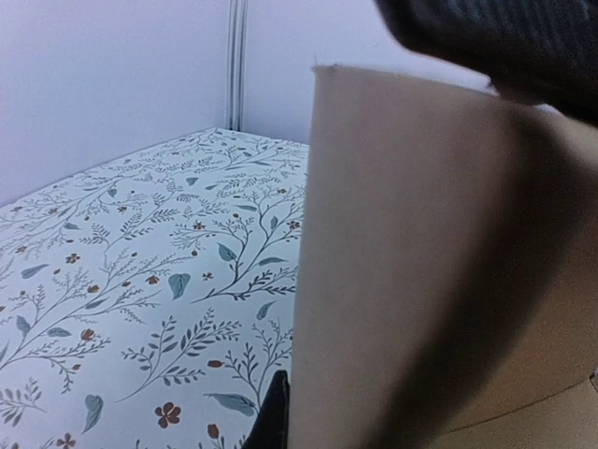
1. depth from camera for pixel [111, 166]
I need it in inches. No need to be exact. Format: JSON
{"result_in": 19}
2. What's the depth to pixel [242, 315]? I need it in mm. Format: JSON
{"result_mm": 234}
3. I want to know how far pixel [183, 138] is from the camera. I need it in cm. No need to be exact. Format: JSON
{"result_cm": 64}
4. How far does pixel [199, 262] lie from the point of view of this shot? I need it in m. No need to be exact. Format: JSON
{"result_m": 0.29}
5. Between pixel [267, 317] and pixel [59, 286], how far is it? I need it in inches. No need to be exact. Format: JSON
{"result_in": 8}
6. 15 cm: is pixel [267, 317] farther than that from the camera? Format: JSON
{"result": true}
